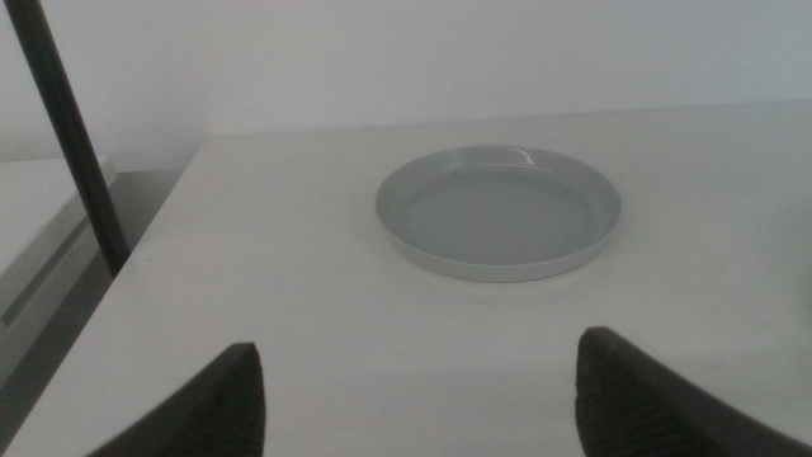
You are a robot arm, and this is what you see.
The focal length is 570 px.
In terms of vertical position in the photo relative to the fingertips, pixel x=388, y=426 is further down.
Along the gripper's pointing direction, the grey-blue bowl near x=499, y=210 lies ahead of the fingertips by 13 inches.
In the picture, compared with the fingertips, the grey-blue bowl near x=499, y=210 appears higher.
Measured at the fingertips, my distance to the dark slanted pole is 15 inches.
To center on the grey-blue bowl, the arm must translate right.
